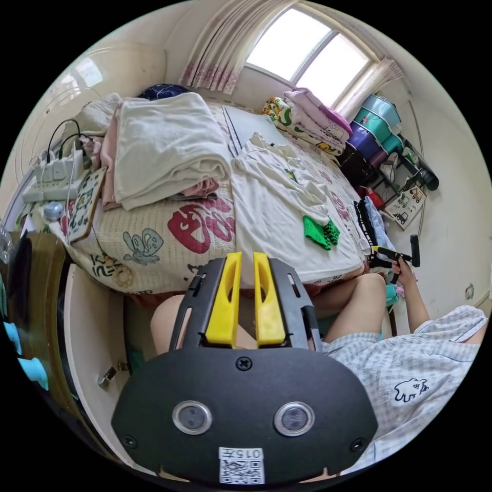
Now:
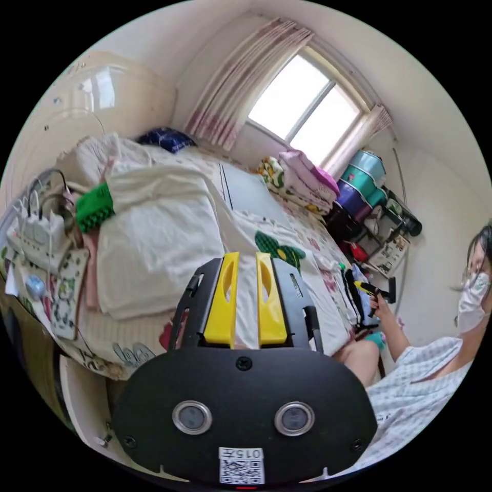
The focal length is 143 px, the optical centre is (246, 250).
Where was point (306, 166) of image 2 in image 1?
[314, 103]
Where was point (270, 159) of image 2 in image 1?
[275, 98]
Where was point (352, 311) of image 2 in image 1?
[365, 242]
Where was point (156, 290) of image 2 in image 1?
[166, 167]
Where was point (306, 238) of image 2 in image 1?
[317, 170]
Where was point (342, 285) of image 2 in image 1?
[355, 216]
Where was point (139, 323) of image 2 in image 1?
[150, 211]
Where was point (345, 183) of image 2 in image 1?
[359, 125]
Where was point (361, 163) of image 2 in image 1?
[374, 108]
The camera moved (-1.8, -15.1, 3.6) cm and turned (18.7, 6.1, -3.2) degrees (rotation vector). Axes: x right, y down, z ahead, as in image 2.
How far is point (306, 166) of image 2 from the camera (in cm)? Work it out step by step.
Match in image 1: (314, 103)
Lens distortion: too large to triangulate
Depth ≈ 125.5 cm
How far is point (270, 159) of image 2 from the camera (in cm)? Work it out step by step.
Match in image 1: (275, 98)
Lens distortion: too large to triangulate
Depth ≈ 152.1 cm
